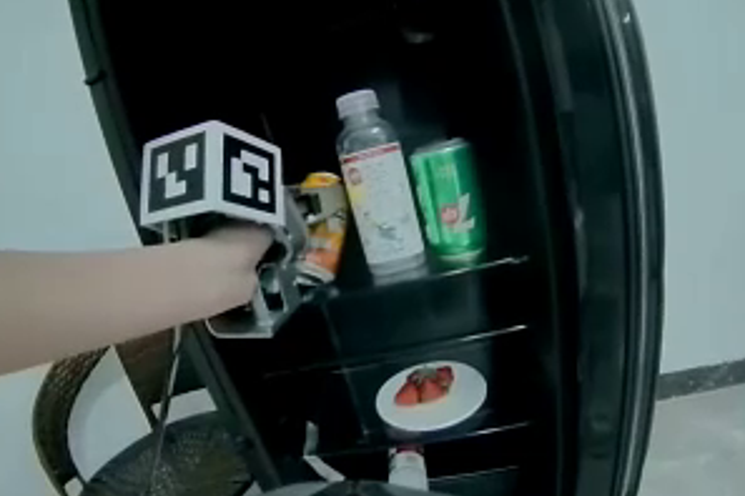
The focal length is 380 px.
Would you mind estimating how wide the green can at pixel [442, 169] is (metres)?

My estimate is 0.060 m.

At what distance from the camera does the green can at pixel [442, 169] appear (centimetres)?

That's 34.0 cm.

